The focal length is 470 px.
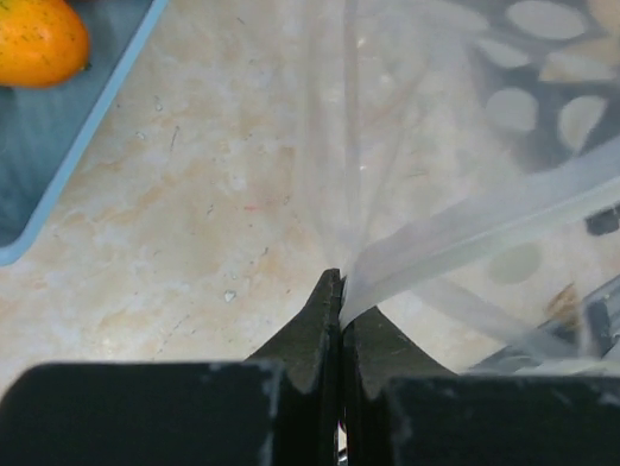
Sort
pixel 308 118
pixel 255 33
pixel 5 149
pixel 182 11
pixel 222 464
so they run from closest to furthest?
pixel 222 464, pixel 5 149, pixel 182 11, pixel 255 33, pixel 308 118

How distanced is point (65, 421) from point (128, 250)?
1.008 ft

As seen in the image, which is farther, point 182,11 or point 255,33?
point 255,33

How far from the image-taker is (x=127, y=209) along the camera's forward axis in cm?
32.1

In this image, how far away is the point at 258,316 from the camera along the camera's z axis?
364 millimetres

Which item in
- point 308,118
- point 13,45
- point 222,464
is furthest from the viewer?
point 308,118

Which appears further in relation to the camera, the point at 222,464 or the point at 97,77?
the point at 97,77

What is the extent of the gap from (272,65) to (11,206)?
203 mm

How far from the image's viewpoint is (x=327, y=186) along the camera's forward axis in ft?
1.290

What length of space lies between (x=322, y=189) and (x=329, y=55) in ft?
0.369

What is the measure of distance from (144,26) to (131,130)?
9.3 cm

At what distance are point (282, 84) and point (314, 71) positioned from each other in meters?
0.032

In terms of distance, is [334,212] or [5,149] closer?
[5,149]

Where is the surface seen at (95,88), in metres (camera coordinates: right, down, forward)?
(-0.138, -0.093, 0.306)

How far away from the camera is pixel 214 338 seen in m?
0.350

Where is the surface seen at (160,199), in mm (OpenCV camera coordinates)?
(-103, -24, 330)

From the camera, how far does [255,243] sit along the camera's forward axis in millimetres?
361

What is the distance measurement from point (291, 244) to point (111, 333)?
0.143 m

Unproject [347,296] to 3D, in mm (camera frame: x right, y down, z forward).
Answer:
(10, 16, 120)

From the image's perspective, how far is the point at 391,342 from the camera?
0.289 ft

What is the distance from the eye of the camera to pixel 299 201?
0.377m

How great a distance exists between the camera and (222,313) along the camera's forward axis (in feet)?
1.155

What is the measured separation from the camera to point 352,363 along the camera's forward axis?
81 millimetres
